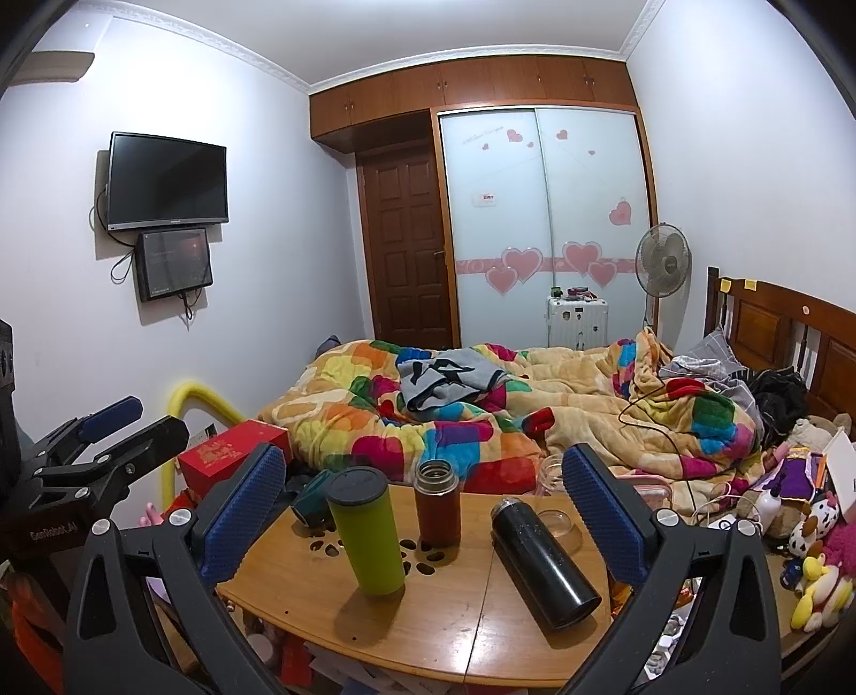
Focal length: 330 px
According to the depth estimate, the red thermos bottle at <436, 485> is 15.2 in from the camera.
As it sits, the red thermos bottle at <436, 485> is 4.9 in tall.
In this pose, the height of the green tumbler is 7.1 in.
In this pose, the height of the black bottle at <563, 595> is 2.4 in.
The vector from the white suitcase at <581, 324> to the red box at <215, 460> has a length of 72.5 in.
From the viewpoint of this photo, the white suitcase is 68.8 in away.
